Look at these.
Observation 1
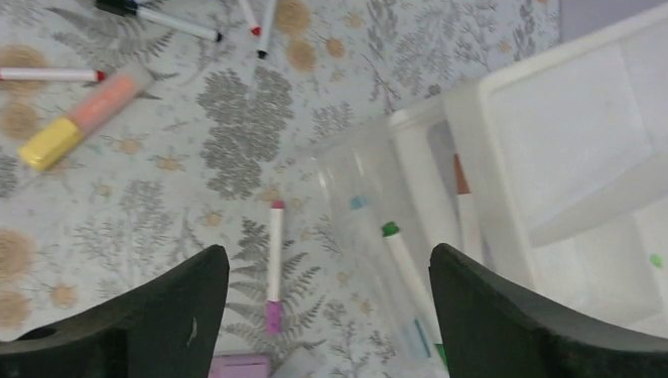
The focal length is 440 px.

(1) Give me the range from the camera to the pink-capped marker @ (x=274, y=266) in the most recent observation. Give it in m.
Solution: approximately 0.41 m
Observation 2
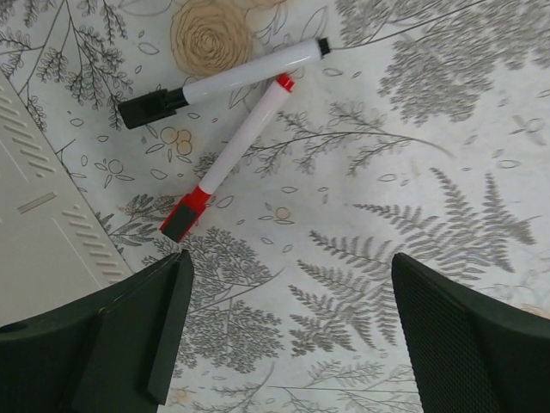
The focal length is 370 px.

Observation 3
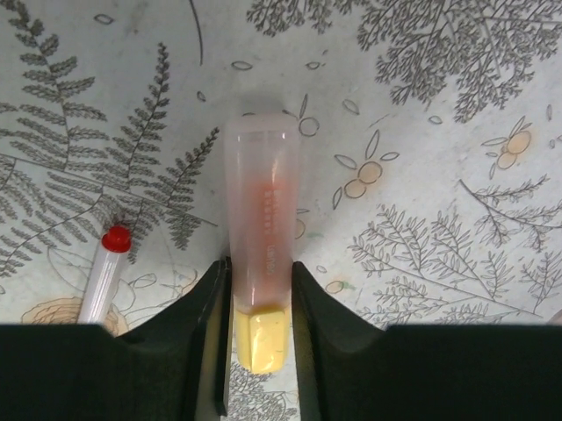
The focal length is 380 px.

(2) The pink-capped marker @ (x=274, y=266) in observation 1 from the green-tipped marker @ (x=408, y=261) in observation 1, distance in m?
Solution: approximately 0.16 m
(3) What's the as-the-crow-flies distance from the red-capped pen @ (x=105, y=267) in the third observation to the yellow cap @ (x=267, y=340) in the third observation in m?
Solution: approximately 0.07 m
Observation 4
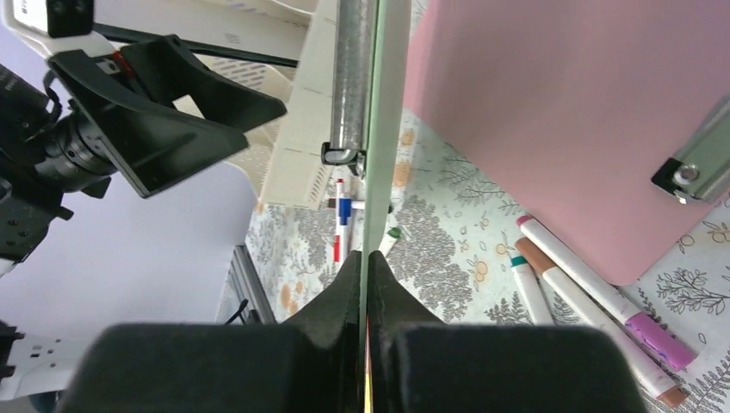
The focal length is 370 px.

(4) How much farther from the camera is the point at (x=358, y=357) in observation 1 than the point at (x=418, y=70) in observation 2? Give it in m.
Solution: 0.27 m
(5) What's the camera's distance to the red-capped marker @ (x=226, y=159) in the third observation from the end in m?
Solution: approximately 0.19 m
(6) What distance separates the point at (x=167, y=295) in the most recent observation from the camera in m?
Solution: approximately 0.87 m
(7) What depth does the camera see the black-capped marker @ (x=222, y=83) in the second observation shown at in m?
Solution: approximately 0.18 m
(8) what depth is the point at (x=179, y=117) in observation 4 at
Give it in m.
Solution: approximately 0.25 m
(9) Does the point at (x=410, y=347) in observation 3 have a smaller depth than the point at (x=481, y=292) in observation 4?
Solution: yes
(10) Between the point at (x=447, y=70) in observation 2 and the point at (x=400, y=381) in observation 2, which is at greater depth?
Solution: the point at (x=400, y=381) in observation 2
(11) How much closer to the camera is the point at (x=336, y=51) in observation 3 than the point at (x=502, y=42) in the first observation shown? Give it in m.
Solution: 0.42 m
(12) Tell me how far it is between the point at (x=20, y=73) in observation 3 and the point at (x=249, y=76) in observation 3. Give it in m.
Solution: approximately 0.06 m
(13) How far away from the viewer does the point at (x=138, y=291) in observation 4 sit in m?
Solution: approximately 0.83 m
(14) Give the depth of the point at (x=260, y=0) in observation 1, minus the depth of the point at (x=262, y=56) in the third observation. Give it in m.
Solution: 0.31 m
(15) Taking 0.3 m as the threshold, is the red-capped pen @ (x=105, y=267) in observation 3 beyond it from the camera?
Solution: no
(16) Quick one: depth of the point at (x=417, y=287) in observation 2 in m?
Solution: approximately 0.12 m
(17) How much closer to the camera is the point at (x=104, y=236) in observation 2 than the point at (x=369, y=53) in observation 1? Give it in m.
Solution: 0.25 m
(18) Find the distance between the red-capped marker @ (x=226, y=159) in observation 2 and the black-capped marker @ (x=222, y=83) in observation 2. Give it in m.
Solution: approximately 0.04 m
